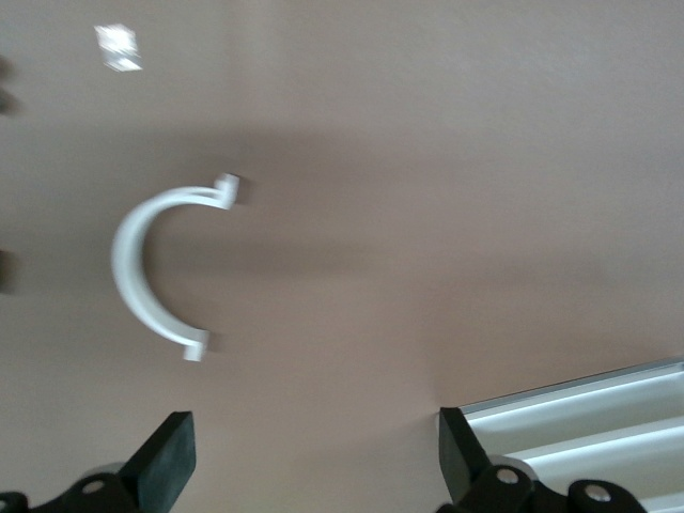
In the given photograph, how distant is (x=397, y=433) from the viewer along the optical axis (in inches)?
19.51

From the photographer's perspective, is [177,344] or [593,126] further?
[177,344]

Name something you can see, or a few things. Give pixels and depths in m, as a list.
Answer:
- white C-shaped plastic clip (127, 259): 0.398 m

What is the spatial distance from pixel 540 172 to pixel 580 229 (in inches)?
2.88

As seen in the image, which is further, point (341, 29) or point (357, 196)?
point (357, 196)

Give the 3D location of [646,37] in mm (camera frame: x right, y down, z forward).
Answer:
(247, -183, 338)

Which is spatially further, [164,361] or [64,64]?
[164,361]

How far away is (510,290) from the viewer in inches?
16.68

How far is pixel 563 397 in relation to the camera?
45.0 centimetres

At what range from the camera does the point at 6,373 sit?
467 millimetres

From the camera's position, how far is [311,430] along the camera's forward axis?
49.4 cm

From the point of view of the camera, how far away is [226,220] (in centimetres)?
39.9

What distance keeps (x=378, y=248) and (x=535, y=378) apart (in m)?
0.24

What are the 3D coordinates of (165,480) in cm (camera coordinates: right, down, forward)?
(-5.5, 6.7, 12.5)

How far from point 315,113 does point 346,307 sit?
0.19m

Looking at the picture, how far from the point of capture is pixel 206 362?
0.46m

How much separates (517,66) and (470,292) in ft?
0.69

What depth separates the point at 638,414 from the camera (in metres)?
0.45
